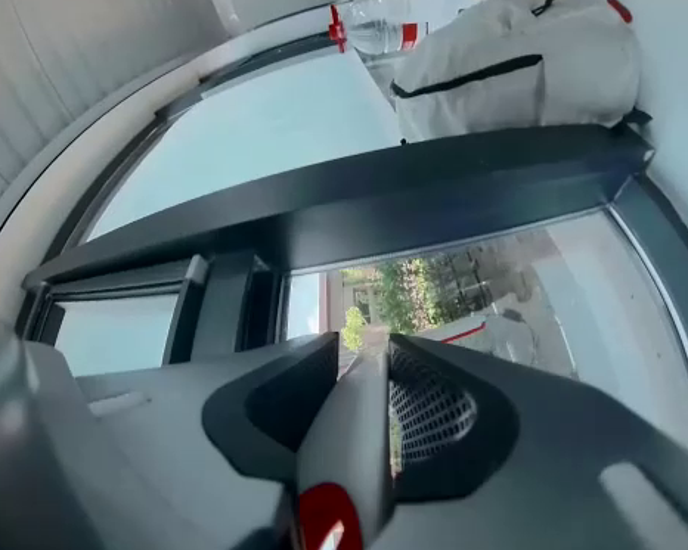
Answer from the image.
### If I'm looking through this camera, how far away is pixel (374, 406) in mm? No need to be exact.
94 millimeters.

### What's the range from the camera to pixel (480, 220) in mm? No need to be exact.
248 millimeters.

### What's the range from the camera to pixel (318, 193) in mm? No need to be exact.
223 millimeters.

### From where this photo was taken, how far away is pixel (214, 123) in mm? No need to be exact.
857 millimeters.

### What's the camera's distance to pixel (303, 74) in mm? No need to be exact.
924 millimeters.

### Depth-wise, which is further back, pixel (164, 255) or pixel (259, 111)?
Pixel (259, 111).

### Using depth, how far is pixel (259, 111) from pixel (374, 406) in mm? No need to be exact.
1074 millimeters.

